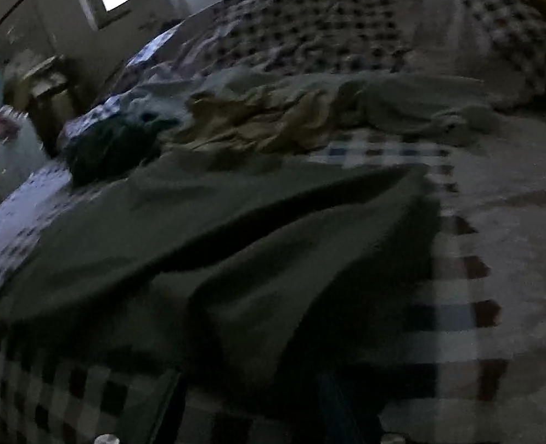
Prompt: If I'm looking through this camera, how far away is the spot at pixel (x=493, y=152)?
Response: 0.389 m

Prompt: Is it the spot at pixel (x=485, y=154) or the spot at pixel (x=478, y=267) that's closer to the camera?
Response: the spot at pixel (x=478, y=267)

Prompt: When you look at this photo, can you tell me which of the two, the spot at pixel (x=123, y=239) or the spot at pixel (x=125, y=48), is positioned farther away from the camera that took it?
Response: the spot at pixel (x=125, y=48)

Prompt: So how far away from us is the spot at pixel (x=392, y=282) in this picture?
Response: 0.218 m

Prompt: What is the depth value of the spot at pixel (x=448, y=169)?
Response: 0.369 m

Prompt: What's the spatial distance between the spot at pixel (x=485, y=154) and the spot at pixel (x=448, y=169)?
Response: 0.084 m

